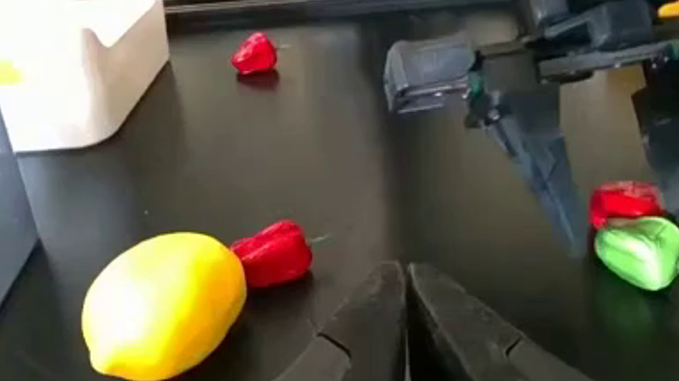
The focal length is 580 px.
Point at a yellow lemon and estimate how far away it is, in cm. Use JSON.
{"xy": [165, 296], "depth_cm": 20.1}
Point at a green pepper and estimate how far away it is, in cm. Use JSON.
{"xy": [639, 243], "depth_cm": 24.2}
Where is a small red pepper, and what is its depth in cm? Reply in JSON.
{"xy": [275, 256], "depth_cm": 25.4}
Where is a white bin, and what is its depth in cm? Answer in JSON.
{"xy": [66, 52], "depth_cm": 35.4}
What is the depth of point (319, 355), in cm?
6.8
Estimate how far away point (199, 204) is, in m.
0.32
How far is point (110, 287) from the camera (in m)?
0.20
